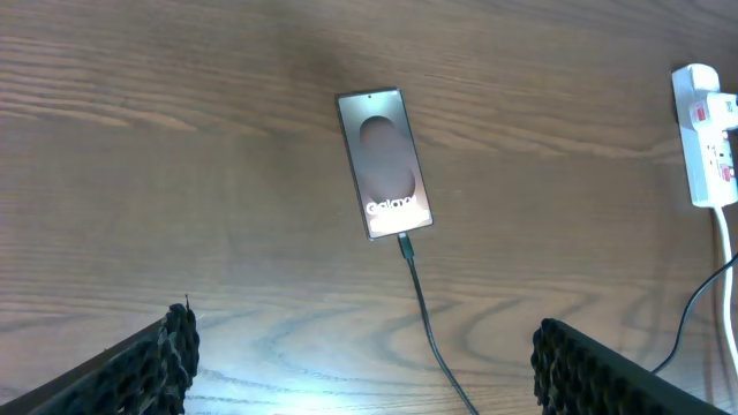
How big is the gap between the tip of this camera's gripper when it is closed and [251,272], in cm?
30.7

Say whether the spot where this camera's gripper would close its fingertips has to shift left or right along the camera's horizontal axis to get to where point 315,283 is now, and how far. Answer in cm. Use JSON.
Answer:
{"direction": "left", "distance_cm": 5.8}

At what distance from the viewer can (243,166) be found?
389 millimetres

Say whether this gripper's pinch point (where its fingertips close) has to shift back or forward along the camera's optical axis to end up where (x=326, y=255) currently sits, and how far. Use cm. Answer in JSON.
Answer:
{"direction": "forward", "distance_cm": 30.1}

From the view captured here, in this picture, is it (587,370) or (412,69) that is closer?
(587,370)

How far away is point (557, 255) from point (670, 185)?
0.722ft

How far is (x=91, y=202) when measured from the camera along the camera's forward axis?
0.35 meters

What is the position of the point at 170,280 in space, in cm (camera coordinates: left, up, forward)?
(19.4, -7.0, 35.8)

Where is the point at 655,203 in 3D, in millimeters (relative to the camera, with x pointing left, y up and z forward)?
(-391, 6, 511)

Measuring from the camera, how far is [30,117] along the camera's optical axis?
1.148 ft

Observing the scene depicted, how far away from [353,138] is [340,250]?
12.3 cm

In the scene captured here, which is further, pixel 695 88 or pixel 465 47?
pixel 695 88

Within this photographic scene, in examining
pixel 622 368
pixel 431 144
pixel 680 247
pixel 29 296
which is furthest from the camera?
pixel 680 247

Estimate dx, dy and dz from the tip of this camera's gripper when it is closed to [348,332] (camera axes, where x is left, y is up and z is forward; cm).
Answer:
(2.3, -9.6, 29.4)

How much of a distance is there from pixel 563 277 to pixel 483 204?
0.14 metres

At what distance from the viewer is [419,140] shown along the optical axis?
44.1cm

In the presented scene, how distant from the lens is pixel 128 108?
0.37 meters

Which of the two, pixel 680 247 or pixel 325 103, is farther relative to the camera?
pixel 680 247

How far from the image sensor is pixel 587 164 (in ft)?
1.62

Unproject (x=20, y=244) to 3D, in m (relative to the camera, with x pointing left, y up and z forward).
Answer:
(0.317, -0.033, 0.333)

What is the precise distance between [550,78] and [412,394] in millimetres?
434

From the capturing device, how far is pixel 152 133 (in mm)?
373

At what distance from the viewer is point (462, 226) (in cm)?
43.8

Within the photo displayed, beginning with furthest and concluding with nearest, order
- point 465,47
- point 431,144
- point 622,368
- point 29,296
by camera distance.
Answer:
point 465,47 → point 431,144 → point 29,296 → point 622,368

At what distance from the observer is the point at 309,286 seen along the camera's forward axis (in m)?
0.39

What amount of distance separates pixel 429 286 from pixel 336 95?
0.786 ft

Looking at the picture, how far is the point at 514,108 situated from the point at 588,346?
45.1cm
